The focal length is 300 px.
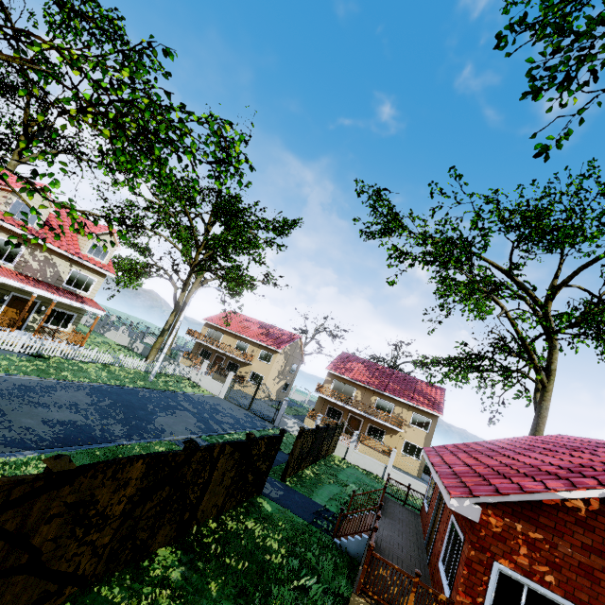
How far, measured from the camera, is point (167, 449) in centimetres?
1287

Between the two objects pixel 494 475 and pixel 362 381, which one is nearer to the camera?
pixel 494 475

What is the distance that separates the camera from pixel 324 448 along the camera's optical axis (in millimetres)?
21141

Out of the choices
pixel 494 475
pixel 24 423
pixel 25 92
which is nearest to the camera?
pixel 25 92

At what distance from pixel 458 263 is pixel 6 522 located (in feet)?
76.3

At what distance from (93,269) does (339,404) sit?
2602cm

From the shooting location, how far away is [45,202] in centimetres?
1934

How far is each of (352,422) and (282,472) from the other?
20.7 metres

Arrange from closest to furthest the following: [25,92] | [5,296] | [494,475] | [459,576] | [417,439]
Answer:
[25,92], [459,576], [494,475], [5,296], [417,439]

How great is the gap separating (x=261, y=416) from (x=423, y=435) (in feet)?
56.9

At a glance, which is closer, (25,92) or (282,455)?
(25,92)

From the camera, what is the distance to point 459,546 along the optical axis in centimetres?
752

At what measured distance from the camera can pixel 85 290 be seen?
23062mm

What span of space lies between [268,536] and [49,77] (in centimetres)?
1169

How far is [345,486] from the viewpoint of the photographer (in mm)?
17828

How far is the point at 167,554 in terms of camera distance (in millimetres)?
7098

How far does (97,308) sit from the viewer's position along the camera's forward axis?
73.3ft

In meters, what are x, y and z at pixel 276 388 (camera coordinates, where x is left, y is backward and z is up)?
(3.70, -43.00, -12.30)

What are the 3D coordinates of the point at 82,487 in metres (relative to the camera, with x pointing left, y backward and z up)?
(3.51, -4.82, -2.95)

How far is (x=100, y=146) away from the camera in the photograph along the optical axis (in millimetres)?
4742

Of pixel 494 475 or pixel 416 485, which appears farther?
pixel 416 485

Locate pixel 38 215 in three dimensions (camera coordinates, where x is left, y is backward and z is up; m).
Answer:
(3.54, -4.05, 1.17)

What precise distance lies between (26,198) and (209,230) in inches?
586
